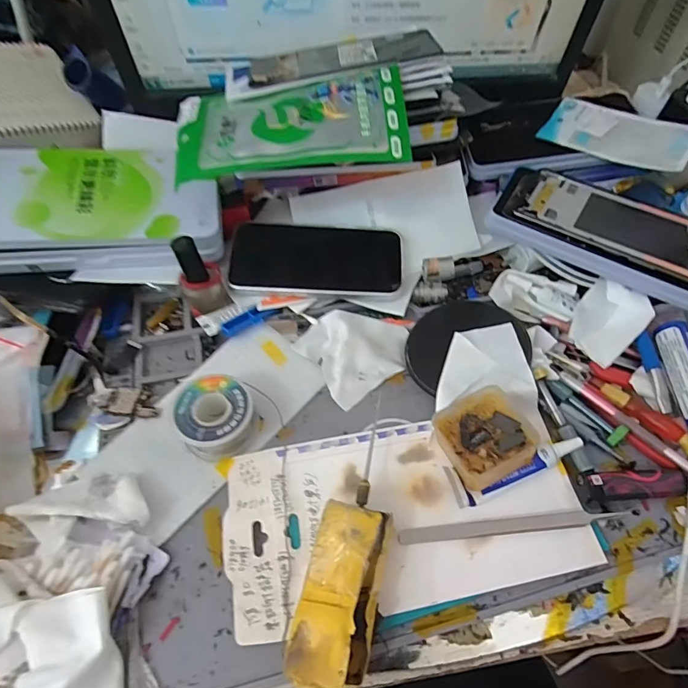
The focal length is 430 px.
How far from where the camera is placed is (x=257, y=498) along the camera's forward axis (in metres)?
0.287

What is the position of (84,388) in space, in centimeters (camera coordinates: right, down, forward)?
(-20.2, 3.7, 35.6)

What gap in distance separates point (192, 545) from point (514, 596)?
0.208 metres

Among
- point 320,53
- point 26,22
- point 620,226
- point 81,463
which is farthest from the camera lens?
point 26,22

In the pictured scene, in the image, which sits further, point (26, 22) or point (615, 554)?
point (26, 22)

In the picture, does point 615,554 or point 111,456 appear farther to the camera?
point 111,456

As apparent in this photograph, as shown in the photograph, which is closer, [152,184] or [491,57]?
[152,184]

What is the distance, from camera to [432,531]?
27.0 centimetres

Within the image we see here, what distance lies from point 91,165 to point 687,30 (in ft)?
2.083

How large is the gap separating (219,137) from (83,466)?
0.848 ft

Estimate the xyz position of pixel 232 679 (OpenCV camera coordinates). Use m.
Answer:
(-0.063, 0.193, 0.237)

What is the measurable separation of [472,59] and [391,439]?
1.268 feet

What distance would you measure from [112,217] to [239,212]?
0.330 feet

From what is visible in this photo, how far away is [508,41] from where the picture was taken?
0.434 m

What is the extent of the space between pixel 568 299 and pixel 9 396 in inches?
17.45

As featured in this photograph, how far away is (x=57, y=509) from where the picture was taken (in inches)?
10.82

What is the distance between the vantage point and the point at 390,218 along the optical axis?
0.400m

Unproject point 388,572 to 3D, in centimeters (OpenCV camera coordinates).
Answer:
(2.8, 14.3, 25.6)

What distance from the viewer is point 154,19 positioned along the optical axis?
1.271ft

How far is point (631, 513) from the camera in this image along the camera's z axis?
0.277m

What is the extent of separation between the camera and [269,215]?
0.421m

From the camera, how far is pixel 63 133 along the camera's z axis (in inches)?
16.79

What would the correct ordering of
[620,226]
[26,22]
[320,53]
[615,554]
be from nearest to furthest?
[615,554] → [620,226] → [320,53] → [26,22]
